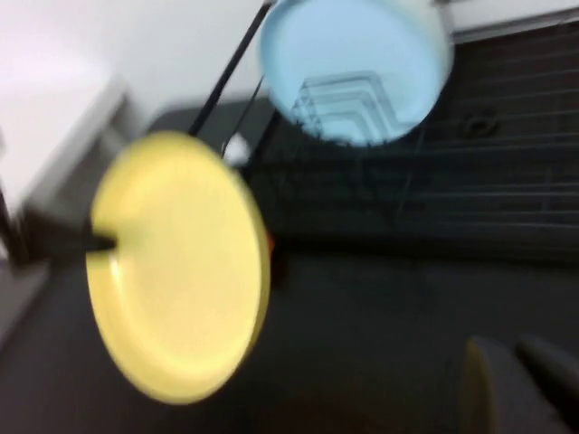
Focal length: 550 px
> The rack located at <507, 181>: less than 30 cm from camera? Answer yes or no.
no
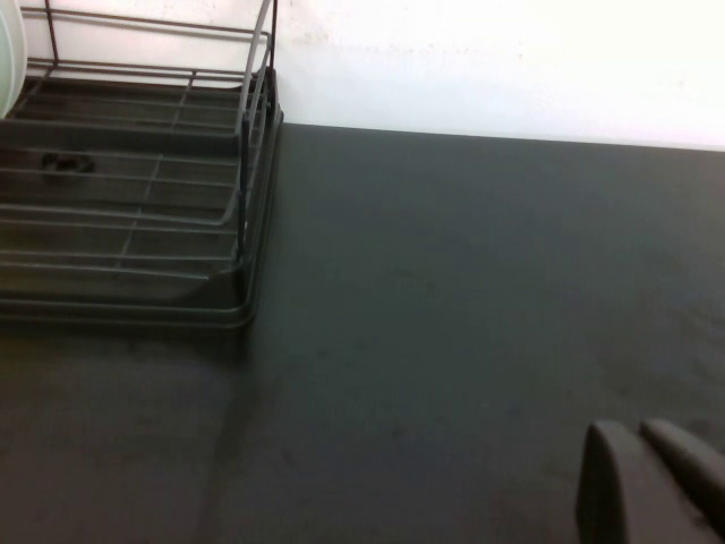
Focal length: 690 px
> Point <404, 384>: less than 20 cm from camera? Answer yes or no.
no
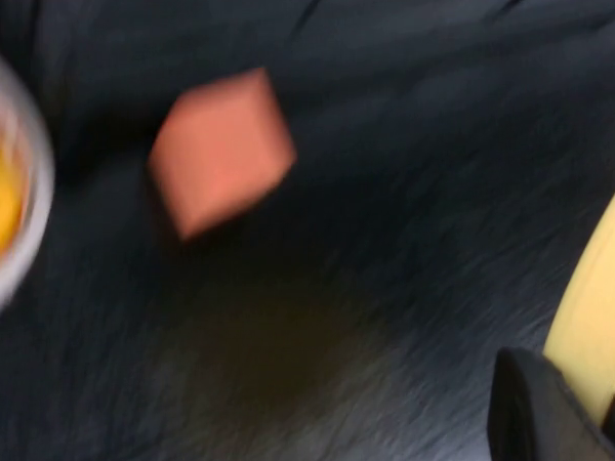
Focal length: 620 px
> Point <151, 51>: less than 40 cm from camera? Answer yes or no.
yes
